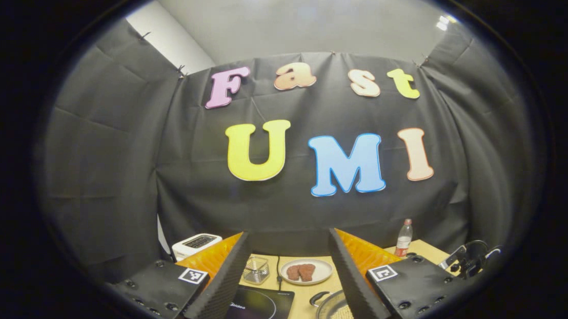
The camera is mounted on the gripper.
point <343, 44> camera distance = 161.3 cm
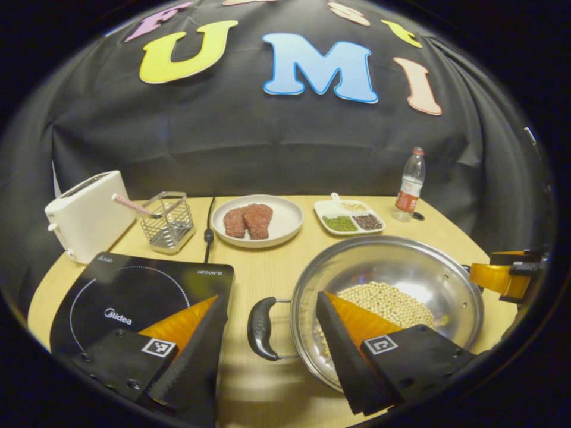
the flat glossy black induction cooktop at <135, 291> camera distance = 17.6 cm
